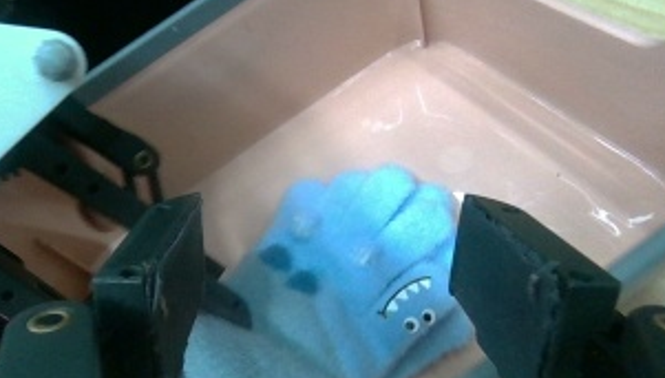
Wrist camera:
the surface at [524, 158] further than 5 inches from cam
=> Yes
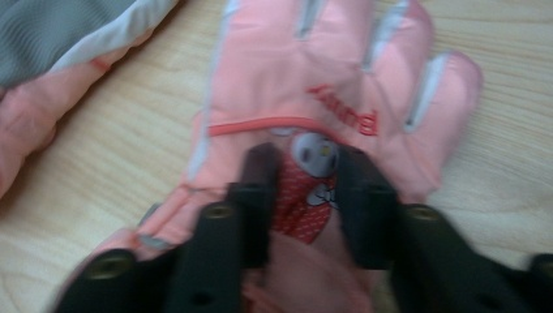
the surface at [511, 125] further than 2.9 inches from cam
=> Yes
